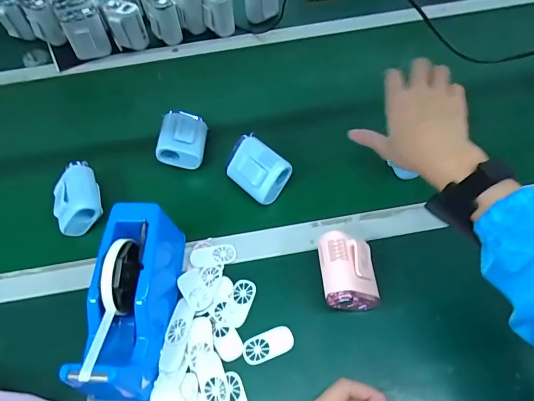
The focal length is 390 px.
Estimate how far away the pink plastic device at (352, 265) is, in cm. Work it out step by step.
Endpoints: (339, 230), (355, 311)
True size ≈ 9.5 cm
Size in the image = √((355 − 339)² + (311 − 230)²) = 83 px
Depth = focal length × true size ÷ size in the image = 390 × 9.5 ÷ 83 = 44.6 cm
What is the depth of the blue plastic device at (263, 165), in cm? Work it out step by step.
Endpoints: (233, 150), (283, 189)
True size ≈ 8.8 cm
Size in the image = √((283 − 233)² + (189 − 150)²) = 63 px
Depth = focal length × true size ÷ size in the image = 390 × 8.8 ÷ 63 = 54.5 cm
